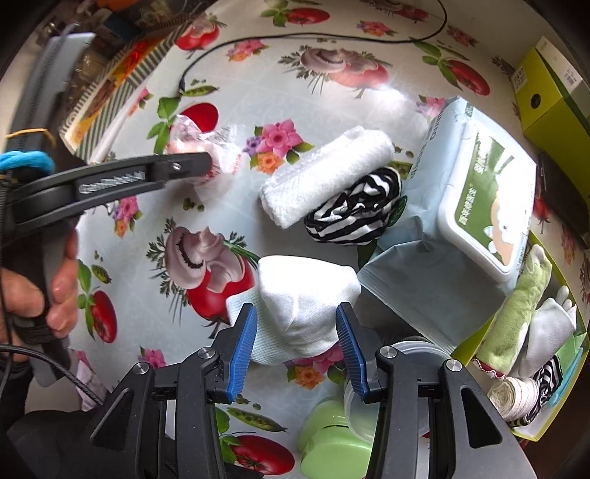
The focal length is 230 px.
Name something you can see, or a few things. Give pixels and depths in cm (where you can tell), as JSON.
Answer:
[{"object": "rolled cream cloth", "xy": [514, 396]}, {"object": "rolled white towel", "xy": [325, 177], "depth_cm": 14.2}, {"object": "zebra-striped cloth", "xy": [353, 210], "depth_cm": 13.4}, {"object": "white folded cloth", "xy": [309, 306], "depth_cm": 12.2}, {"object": "yellow-green tray", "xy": [545, 258]}, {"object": "light-green lidded jar", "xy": [332, 442], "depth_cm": 9.8}]

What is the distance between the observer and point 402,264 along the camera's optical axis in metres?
0.120

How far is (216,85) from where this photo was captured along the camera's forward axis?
20.2 cm

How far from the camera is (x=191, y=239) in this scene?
18.7 cm

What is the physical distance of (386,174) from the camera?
145 mm

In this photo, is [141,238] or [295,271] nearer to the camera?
[295,271]

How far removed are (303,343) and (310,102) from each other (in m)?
0.205

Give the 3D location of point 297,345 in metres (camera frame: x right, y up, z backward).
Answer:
(0.002, -0.060, -0.134)

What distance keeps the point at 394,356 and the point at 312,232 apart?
3.79 inches

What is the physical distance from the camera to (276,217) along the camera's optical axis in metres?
0.147

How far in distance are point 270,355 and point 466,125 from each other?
0.204 m

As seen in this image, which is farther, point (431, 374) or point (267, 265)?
point (267, 265)

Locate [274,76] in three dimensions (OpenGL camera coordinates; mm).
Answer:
(-22, 187, -192)

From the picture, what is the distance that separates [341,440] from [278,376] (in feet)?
0.260

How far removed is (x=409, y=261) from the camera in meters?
0.116

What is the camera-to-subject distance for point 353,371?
7.5cm

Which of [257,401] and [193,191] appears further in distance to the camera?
[193,191]

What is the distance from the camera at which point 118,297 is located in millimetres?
199
